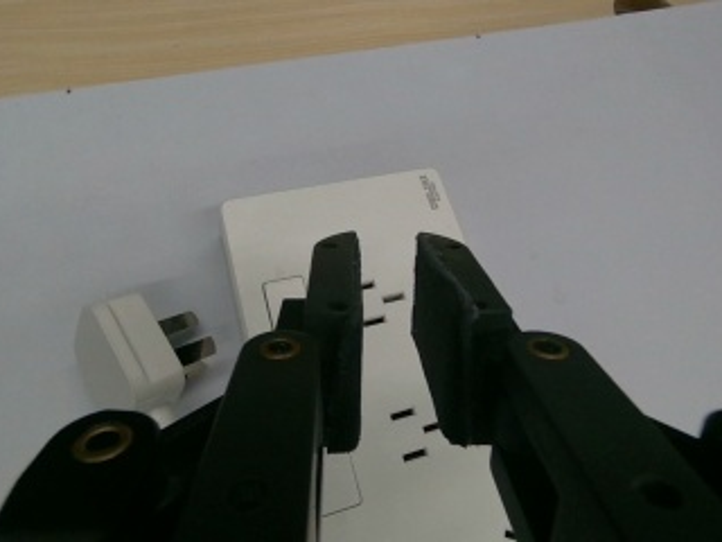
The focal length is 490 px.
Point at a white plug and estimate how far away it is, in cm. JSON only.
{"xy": [136, 355], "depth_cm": 13.5}
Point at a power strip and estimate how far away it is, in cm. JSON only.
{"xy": [409, 488], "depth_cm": 14.5}
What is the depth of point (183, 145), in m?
0.20
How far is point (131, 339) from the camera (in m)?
0.14
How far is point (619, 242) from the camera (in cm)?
21.6
